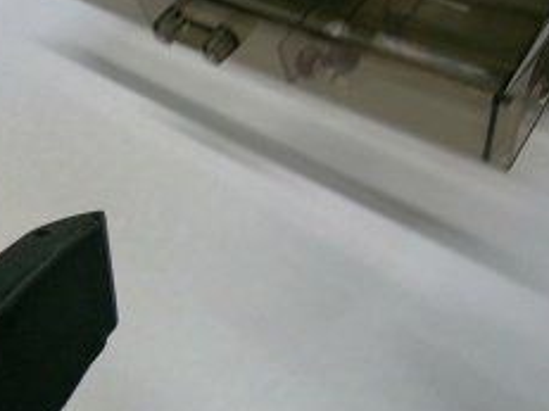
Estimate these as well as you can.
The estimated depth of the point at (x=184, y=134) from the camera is 22.4 cm.
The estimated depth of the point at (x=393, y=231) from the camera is 17.8 cm.
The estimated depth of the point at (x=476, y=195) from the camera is 17.8 cm.
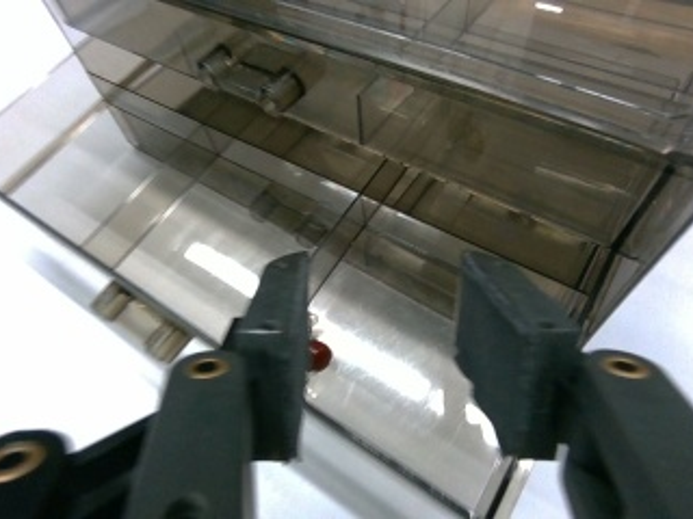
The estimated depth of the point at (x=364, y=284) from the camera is 19.6 cm.
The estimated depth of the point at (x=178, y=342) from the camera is 13.6 cm.
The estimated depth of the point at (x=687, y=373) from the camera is 16.5 cm.
